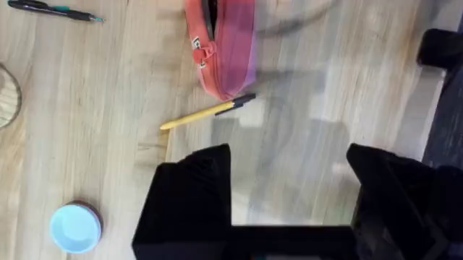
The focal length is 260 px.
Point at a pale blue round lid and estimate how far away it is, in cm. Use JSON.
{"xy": [74, 227], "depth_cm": 41.3}
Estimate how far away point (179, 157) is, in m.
0.396
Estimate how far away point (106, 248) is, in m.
0.423
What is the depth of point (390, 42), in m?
0.353
